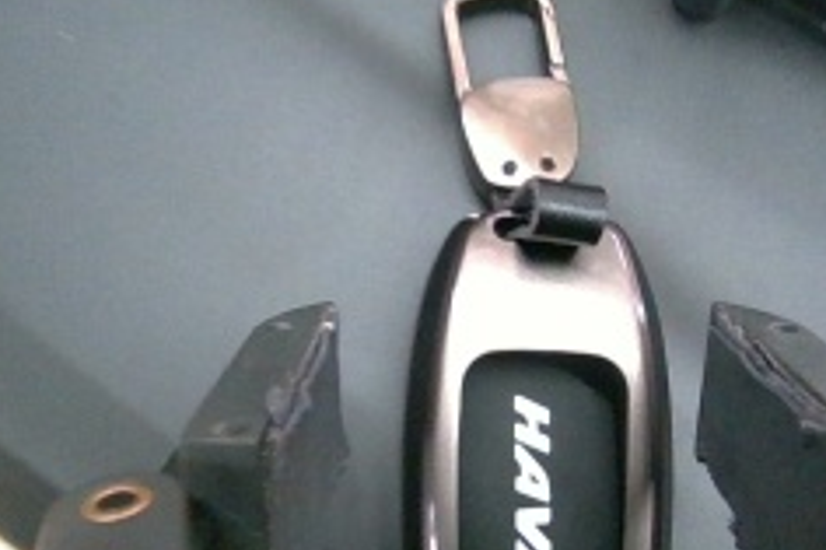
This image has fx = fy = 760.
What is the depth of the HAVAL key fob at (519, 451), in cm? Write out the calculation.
Actual span ≈ 3.2 cm
Opposite edges: (414, 451), (666, 451)
Apparent span = 666 − 414 = 252 px
Distance from the camera = focal length × actual span ÷ apparent span = 760 × 3.2 ÷ 252 = 9.7 cm
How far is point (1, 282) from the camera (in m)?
0.136
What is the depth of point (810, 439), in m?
0.073
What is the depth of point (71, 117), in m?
0.142
